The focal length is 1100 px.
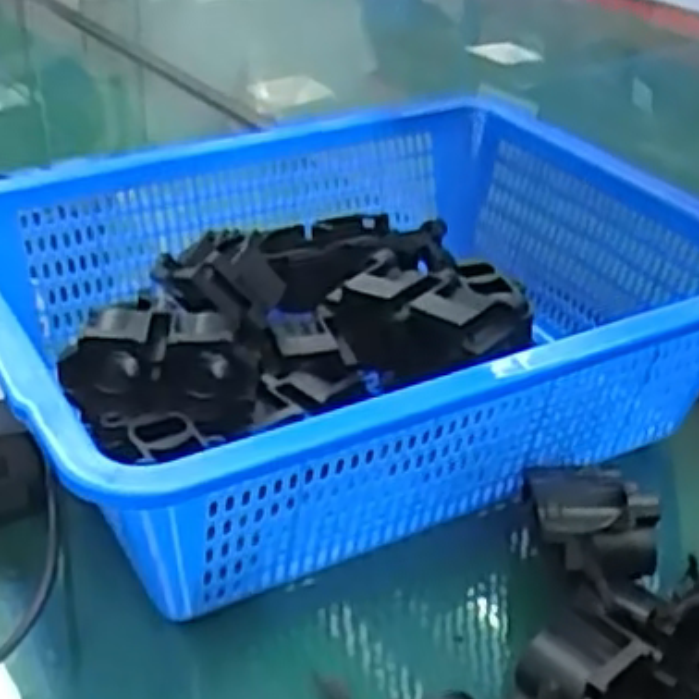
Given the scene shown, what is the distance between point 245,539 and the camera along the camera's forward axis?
486mm

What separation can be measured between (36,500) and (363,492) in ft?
0.614

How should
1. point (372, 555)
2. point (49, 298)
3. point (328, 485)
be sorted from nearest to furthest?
point (328, 485) < point (372, 555) < point (49, 298)

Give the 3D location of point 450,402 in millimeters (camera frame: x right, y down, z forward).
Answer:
(43, 22, 471)

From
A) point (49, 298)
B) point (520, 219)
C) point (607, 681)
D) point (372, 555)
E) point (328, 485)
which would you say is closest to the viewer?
point (607, 681)

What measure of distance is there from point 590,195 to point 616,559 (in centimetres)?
30.3

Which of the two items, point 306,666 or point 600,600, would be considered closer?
point 600,600

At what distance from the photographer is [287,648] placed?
52.9cm

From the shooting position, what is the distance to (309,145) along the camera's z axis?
73.3 centimetres

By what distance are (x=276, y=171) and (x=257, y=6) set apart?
1.084 meters

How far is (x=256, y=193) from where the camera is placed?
719 millimetres

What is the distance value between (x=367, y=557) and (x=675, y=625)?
155mm

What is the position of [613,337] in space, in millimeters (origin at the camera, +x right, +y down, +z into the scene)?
(122, -6, 512)

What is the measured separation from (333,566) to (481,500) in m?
0.088

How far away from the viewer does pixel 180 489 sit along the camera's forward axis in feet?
1.364

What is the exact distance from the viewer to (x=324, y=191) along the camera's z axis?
0.751m

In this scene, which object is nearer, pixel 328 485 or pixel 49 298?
pixel 328 485

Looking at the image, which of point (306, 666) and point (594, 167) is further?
point (594, 167)

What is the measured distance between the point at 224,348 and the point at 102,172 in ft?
0.555

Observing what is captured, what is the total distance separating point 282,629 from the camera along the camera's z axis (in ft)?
1.730

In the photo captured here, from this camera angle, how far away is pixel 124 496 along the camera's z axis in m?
0.410

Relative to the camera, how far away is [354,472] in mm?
492

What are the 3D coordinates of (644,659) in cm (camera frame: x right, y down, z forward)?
(11.8, 12.4, 44.5)
